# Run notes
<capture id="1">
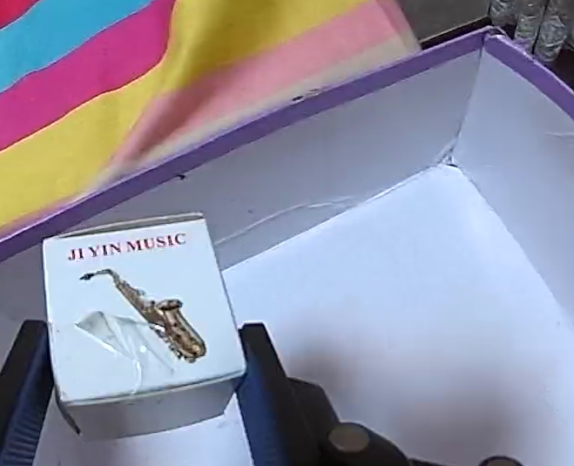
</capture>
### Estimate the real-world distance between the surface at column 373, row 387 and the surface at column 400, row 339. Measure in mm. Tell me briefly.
Estimated: 31 mm.

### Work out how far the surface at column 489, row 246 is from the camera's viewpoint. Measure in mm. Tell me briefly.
Around 320 mm.

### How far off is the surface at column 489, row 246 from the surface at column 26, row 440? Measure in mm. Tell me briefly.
293 mm

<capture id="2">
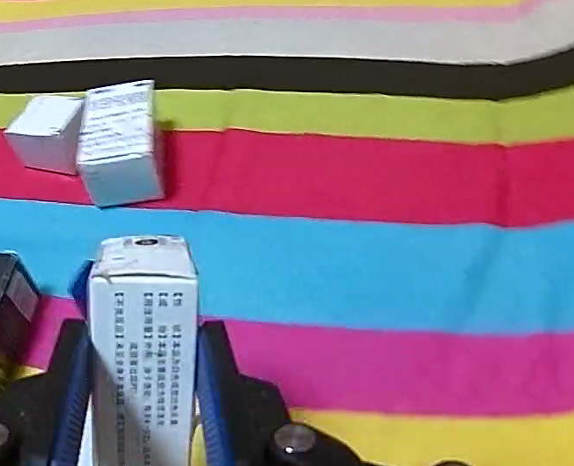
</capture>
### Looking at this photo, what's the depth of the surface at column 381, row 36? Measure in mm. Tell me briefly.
Estimated at 399 mm.

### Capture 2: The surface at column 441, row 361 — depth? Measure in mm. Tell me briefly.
238 mm.

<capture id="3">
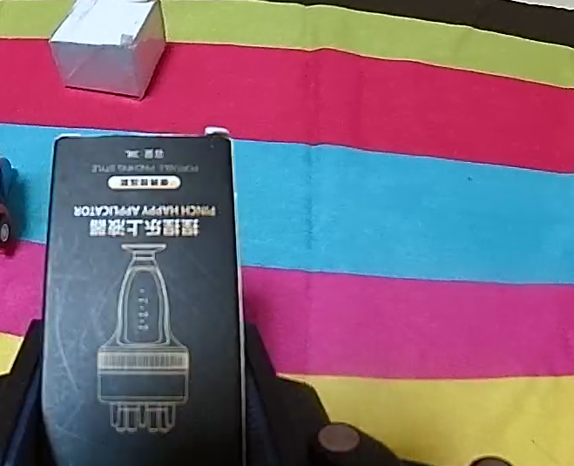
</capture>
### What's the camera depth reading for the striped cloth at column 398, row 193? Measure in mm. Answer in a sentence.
The camera is 240 mm from the striped cloth at column 398, row 193.

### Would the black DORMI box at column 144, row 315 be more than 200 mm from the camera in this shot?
No.

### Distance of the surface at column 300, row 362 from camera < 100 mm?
No.

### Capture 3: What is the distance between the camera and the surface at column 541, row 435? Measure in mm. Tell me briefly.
Maybe 191 mm.

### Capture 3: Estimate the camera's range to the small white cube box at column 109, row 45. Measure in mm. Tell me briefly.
225 mm, roughly.

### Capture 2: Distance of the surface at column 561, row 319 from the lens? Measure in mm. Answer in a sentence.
Its depth is about 244 mm.

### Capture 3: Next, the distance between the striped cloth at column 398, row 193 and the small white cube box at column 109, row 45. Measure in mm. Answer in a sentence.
They're about 148 mm apart.

